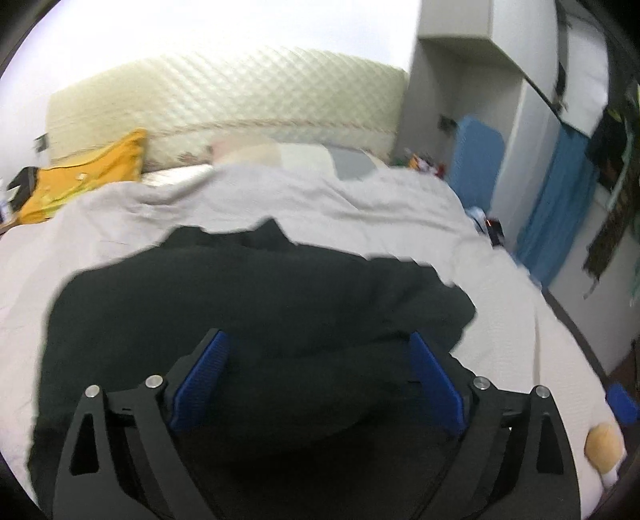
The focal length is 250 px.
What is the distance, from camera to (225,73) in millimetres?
680

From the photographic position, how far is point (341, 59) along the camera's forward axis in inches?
29.84

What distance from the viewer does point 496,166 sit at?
84.9 centimetres

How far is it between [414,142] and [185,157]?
111.3 centimetres

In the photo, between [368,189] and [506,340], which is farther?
[368,189]

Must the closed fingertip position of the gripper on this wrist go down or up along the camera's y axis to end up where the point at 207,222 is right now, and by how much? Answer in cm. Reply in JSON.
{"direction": "up", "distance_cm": 12.2}

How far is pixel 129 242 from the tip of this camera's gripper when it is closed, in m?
0.438

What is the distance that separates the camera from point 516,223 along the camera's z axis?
4.055 ft

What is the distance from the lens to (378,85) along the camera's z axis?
0.867m

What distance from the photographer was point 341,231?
0.508 metres

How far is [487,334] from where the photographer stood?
0.339 metres

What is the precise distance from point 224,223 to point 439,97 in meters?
1.293

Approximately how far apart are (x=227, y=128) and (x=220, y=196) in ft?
1.657

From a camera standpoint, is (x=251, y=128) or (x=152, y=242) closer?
(x=152, y=242)

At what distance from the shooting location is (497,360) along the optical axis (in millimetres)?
294

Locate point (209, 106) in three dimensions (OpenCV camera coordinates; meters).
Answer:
(-0.418, -0.605, 0.737)

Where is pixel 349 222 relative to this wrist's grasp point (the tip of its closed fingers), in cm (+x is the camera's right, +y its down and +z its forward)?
(6.9, -12.7, 40.7)

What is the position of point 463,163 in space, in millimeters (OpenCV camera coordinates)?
(569, -395, 780)

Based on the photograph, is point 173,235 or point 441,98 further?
point 441,98

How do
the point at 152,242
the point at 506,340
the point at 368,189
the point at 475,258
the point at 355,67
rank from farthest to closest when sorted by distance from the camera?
1. the point at 355,67
2. the point at 368,189
3. the point at 475,258
4. the point at 152,242
5. the point at 506,340

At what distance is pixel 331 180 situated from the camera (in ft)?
1.995

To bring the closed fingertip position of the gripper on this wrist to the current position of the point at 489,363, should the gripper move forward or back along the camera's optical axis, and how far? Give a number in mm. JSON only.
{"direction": "forward", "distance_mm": 161}

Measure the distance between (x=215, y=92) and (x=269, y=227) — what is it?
29.23 inches

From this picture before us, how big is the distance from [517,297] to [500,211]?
917mm

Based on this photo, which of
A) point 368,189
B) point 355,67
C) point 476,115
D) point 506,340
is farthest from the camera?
point 476,115

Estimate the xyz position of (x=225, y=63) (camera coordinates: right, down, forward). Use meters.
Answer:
(-0.353, -0.762, 0.654)

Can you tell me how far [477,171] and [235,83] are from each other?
41.04 inches
